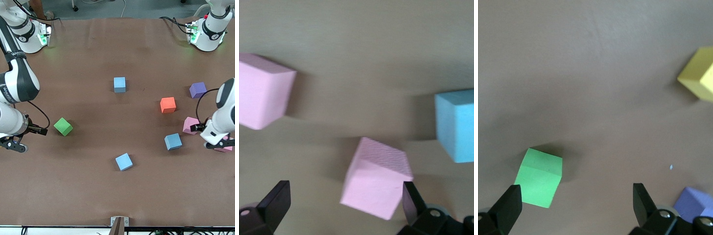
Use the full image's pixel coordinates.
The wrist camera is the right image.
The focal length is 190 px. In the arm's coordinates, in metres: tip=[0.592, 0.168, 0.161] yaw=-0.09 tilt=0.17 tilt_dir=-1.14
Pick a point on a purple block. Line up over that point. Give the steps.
Purple block: pixel (701, 206)
Spot straight below the gripper: (573, 128)
Gap right in the picture ≈ 0.224 m
Gap up in the picture ≈ -0.144 m
Picture right, in the arm's axes = (cos(yaw), sin(yaw)) = (cos(-0.09), sin(-0.09)) = (0.996, -0.090)
Picture up, in the arm's axes = (-sin(yaw), cos(yaw)) = (0.090, 0.996)
Move = gap right × picture right + gap up × picture up = 0.224 × (0.996, -0.090) + (-0.144) × (0.090, 0.996) = (0.210, -0.164) m
Target = tip + move = (0.592, 0.168) + (0.210, -0.164) = (0.802, 0.004) m
Distance to move = √(0.210² + (-0.164)²) = 0.266 m
Lined up before moving (within 0.02 m)? 0.266 ≥ 0.02, so no
